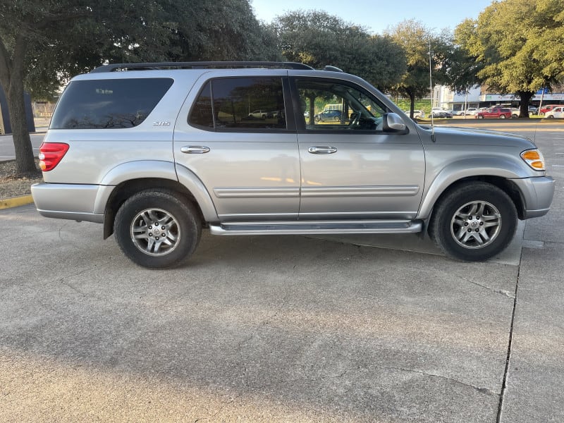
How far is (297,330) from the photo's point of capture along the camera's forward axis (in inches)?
128

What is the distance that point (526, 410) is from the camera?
7.77 ft

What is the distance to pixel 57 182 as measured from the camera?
174 inches

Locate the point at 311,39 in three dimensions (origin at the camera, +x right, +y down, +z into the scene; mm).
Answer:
(1875, -11048, 27641)

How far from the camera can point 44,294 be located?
13.0 ft

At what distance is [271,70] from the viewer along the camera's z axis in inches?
177

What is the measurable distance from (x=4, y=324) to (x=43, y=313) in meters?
0.28

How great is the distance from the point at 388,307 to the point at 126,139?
2962 millimetres

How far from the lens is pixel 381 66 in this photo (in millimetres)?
29406

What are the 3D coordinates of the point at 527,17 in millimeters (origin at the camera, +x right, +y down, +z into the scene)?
(18480, -14556, 32438)

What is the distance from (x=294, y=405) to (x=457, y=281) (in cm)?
237

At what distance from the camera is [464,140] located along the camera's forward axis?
4.43m

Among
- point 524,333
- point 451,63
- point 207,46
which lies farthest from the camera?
point 451,63

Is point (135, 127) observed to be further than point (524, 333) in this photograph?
Yes

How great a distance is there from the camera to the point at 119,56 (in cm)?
1037

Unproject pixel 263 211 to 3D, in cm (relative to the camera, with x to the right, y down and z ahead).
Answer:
(-20, 0, 450)

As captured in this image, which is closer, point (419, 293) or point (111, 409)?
point (111, 409)

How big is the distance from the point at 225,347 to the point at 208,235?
2943 mm

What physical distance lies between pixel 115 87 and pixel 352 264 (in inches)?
122

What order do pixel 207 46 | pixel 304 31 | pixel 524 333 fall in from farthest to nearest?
pixel 304 31
pixel 207 46
pixel 524 333

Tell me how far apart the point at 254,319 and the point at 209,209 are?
1.43 metres

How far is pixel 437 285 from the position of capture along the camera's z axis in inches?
159

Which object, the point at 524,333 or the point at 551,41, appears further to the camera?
the point at 551,41
